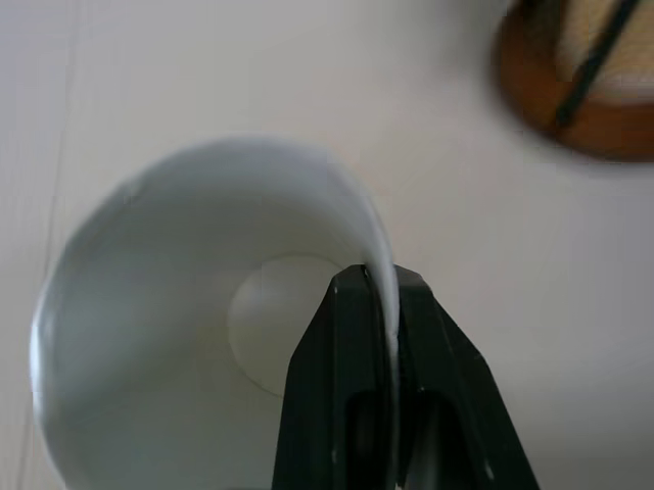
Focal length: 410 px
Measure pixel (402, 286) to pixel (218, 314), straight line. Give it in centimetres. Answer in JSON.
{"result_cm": 8}
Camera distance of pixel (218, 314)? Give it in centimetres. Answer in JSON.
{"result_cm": 13}
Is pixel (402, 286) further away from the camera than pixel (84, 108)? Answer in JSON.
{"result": false}
